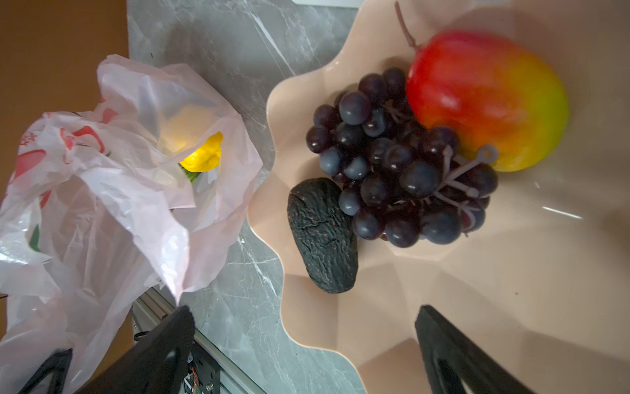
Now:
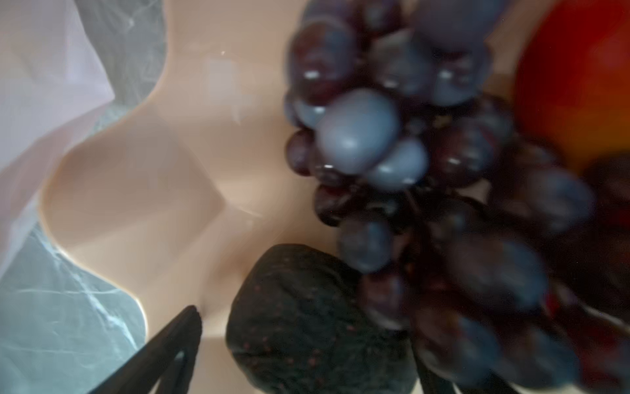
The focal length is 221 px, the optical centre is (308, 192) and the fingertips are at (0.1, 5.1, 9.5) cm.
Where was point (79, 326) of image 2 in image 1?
[251, 282]
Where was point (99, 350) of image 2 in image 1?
[260, 297]
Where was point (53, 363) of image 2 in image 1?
[241, 304]
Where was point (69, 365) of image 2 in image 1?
[248, 305]
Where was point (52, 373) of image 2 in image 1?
[241, 310]
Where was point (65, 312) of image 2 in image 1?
[245, 274]
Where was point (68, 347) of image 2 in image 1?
[247, 295]
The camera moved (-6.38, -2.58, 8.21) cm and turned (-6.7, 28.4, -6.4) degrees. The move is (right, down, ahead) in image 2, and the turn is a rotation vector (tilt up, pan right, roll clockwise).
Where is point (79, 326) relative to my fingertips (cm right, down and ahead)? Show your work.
In image 1: (251, 282)
Lens distortion: small
Corrected for the turn = (251, 282) rotated by (6.7, -28.4, 6.4) degrees = (97, 261)
Parallax in y = 261 - 326 = -65 px
Pixels from centre = 261 - 192 = 69 px
Depth = (focal length * move down - pixels from centre * move ahead) / parallax = (221 * (-2.58) - 69 * 8.21) / (-65) = (-570.18 - 566.49) / (-65) = -1136.67 / (-65) = 17.5 cm
Right of the camera ≈ -18.2 cm
Down from the camera ≈ 9.9 cm
Offset = (right, down, depth) - fingertips = (-18.2, 9.9, 17.5) - (0.1, 5.1, 9.5) = (-18.3, 4.8, 8.0) cm
Between the fingers? no
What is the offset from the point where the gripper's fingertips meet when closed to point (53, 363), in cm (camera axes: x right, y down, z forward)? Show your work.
In image 1: (241, 304)
Lens distortion: small
Corrected for the turn = (241, 304) rotated by (6.7, -28.4, 6.4) degrees = (78, 289)
Parallax in y = 289 - 363 = -74 px
Pixels from centre = 289 - 192 = 97 px
Depth = (focal length * move down - pixels from centre * move ahead) / parallax = (221 * (-2.58) - 97 * 8.21) / (-74) = (-570.18 - 796.37) / (-74) = -1366.55 / (-74) = 18.5 cm
Right of the camera ≈ -21.3 cm
Down from the camera ≈ 13.4 cm
Offset = (right, down, depth) - fingertips = (-21.3, 13.4, 18.5) - (0.1, 5.1, 9.5) = (-21.4, 8.3, 9.0) cm
Between the fingers? no
